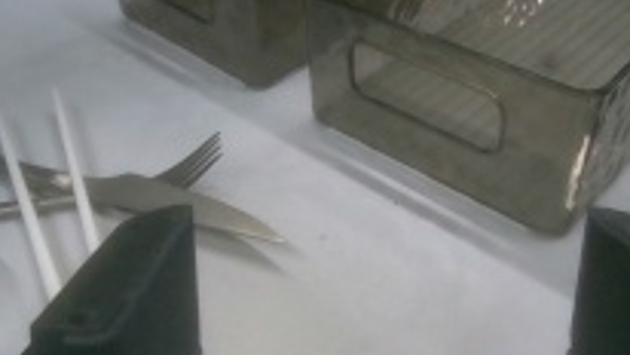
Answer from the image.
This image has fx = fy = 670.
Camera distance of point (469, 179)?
0.302m
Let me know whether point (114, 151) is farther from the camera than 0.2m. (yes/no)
Yes
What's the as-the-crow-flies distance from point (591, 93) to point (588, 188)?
0.058m
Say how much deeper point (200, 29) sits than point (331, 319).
0.139m
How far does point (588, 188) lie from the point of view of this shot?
0.283m
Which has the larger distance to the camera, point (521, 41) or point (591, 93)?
Point (521, 41)
